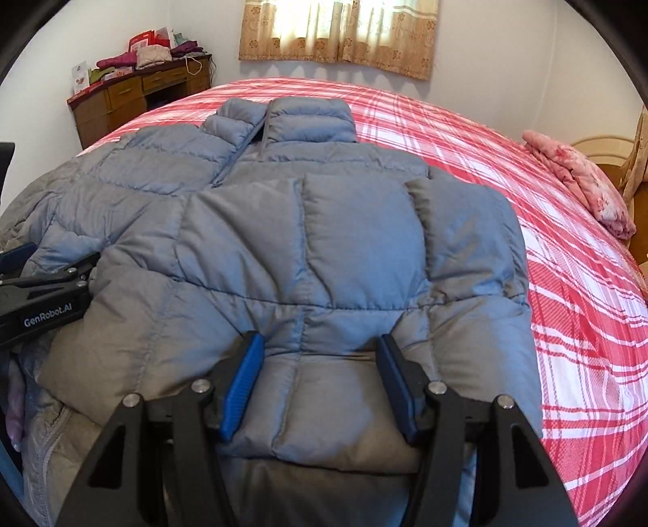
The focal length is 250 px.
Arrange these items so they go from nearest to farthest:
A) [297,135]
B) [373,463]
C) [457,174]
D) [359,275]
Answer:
1. [373,463]
2. [359,275]
3. [297,135]
4. [457,174]

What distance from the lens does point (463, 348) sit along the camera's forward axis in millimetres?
89

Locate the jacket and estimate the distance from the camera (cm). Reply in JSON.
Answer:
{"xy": [324, 227], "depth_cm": 12.0}

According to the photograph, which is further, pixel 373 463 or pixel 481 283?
pixel 481 283

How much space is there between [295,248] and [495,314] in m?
0.103

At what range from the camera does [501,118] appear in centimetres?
120.2

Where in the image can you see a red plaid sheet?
[567,304]

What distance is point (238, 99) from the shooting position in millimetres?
239

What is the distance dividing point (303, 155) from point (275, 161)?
0.079 ft

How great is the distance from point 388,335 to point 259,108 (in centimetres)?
26.0

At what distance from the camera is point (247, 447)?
6.4 cm

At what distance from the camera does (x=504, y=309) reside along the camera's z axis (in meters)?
0.101

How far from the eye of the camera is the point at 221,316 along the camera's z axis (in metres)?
0.106

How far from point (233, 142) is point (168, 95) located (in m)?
2.008

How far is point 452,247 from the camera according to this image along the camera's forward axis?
12.1 cm

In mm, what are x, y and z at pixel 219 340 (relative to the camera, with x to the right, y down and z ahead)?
(-41, 28, 99)

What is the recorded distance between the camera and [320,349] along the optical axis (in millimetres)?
104

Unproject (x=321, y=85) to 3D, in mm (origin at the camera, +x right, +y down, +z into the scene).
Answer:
(16, -664, 691)

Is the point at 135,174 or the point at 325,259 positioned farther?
the point at 135,174
